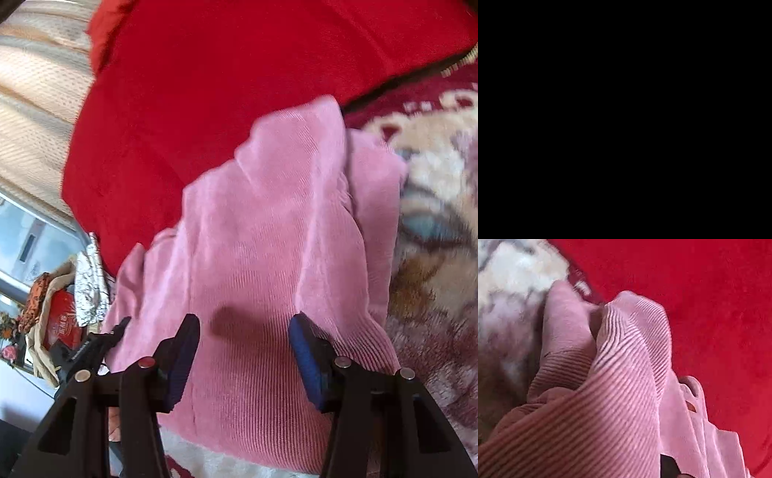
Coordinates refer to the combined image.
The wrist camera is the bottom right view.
In the actual world, the pink ribbed garment at pixel (602, 419) is how far from the red cover at pixel (679, 245) in centimetres?
Answer: 37.5 cm
Give the depth of the red cover at pixel (679, 245) relative to the camera. Report lengths in centimetres.
Answer: 35.7 cm
Between the point at (725, 349) and the point at (494, 341), what's the distance in centimetres?
Answer: 38.9 cm
How far into the scene is the pink ribbed garment at pixel (602, 419), counting from the camera in centimetres?
Answer: 6.1 cm
camera to the point at (724, 454) distance pls
Report lengths in centimetres.
Answer: 24.2 cm
Measured from the camera, is the point at (764, 332) farther than the point at (494, 341)?
Answer: yes
Estimate how far from the lens the point at (714, 320) is. Report lengths in centimetres.
Answer: 39.4 cm
I'm wondering how far the point at (562, 410) is from the point at (571, 259). Report lengths in centimetres.
Answer: 26.3 cm
